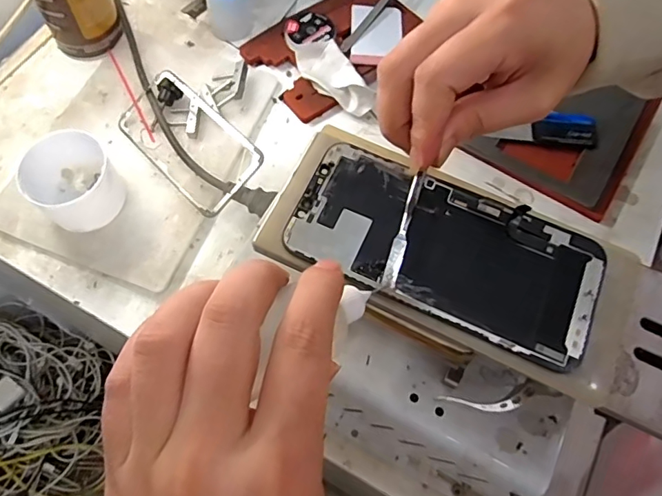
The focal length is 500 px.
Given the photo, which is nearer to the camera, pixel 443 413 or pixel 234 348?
pixel 234 348

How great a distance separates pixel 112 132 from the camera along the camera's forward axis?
0.428 meters

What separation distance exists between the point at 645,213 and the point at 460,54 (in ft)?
1.015

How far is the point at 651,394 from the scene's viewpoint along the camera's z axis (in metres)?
0.226

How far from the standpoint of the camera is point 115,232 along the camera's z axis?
1.287 feet

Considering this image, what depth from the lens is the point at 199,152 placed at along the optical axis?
1.402 ft

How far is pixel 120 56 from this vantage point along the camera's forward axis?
46.5cm

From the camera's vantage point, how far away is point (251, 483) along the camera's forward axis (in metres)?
0.139

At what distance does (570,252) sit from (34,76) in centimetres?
47.8

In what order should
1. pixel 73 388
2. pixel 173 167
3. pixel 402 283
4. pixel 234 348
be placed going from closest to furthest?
pixel 234 348
pixel 402 283
pixel 173 167
pixel 73 388

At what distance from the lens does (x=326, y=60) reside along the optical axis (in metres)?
0.470

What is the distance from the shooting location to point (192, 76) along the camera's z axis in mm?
460

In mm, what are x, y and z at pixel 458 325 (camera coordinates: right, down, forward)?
(57, 35, 229)

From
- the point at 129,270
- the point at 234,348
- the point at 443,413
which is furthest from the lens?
the point at 129,270

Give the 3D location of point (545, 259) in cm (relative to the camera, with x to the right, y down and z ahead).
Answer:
(10.1, 0.5, 24.5)

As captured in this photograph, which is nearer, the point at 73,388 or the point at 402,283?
the point at 402,283

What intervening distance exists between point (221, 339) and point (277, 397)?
0.081 ft

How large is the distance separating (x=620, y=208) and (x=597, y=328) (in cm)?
25.4

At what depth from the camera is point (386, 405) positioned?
28.2cm

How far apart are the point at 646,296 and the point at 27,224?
418mm

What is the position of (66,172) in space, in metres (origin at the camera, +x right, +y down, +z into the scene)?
(-0.217, -0.062, 0.397)

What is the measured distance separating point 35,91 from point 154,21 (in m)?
0.135

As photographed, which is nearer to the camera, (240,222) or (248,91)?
(240,222)
